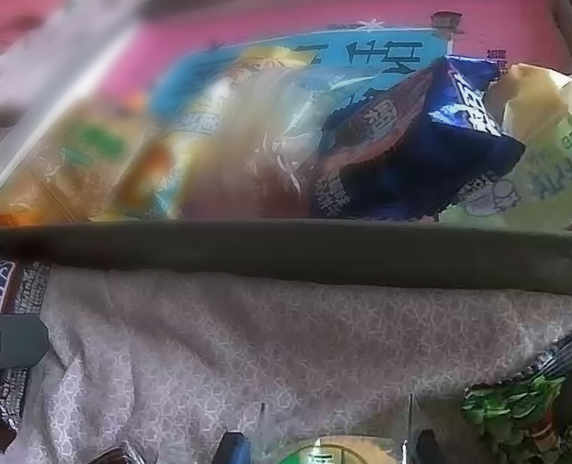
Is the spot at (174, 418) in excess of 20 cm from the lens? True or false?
False.
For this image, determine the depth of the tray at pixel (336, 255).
It's about 12.7 cm away.
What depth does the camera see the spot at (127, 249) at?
Close to 15.5 cm.
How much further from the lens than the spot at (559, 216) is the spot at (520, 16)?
The gap is 10.2 cm.
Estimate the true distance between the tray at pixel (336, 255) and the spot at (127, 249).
Just about 7.3 cm.
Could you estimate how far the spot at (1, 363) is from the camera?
Depth: 13.5 cm.
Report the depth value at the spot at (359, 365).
12.3 cm from the camera.
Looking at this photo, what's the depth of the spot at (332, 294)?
Depth: 13.2 cm.
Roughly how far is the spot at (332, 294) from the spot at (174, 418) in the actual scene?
roughly 6.1 cm
